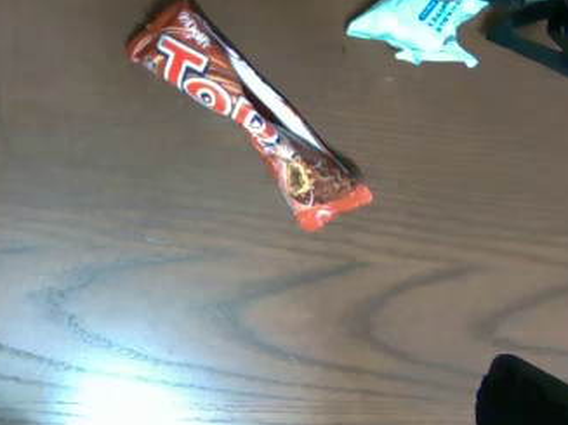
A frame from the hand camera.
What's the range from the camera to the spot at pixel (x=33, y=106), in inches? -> 13.0in
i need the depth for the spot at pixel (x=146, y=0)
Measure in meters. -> 0.345m
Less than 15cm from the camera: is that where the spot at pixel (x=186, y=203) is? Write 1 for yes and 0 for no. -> 0
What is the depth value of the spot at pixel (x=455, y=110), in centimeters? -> 41.4cm
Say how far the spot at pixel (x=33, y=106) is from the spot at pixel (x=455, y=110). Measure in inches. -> 11.3in
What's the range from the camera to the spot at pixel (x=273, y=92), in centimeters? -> 36.5cm
